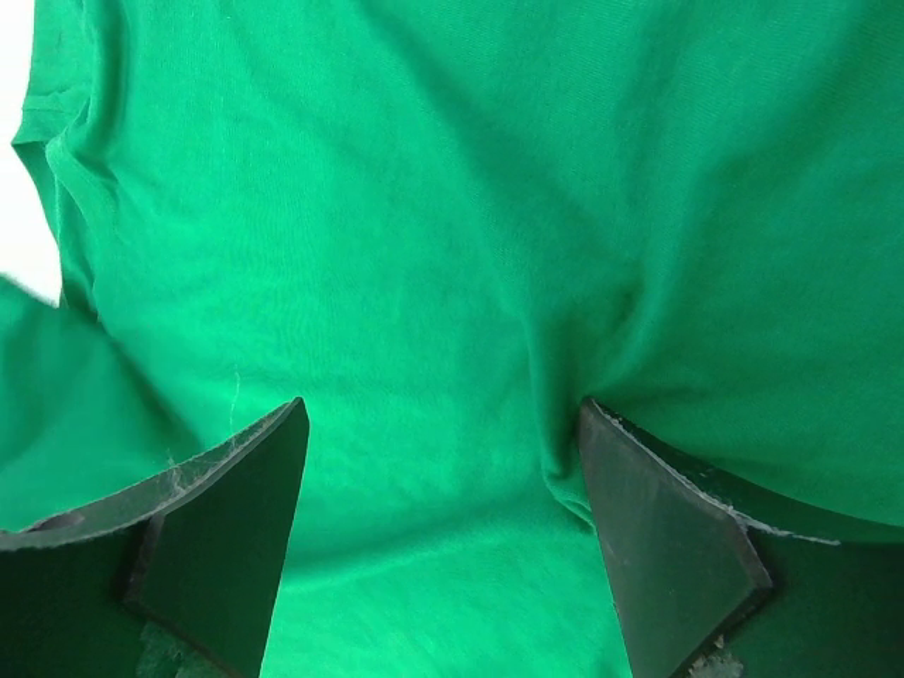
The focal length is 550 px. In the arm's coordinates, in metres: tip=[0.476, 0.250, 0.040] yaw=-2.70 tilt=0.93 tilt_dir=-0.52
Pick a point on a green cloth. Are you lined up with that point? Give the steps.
Green cloth: at (441, 222)
Going straight down, the gripper lands at: (494, 397)
Error right in the image ≈ -0.019 m
Error up in the image ≈ 0.053 m
Image right, in the arm's axes = (cos(yaw), sin(yaw)) = (cos(-2.70), sin(-2.70)) = (-0.904, -0.427)
Image up, in the arm's axes = (-sin(yaw), cos(yaw)) = (0.427, -0.904)
Move = error right · image right + error up · image up = -0.019 · (-0.904, -0.427) + 0.053 · (0.427, -0.904) = (0.040, -0.040) m
New position = tip + move = (0.476, 0.250) + (0.040, -0.040) = (0.516, 0.210) m
Distance to move = √(0.040² + (-0.040)²) = 0.057 m
Lined up (within 0.02 m)? 0.057 ≥ 0.02, so no
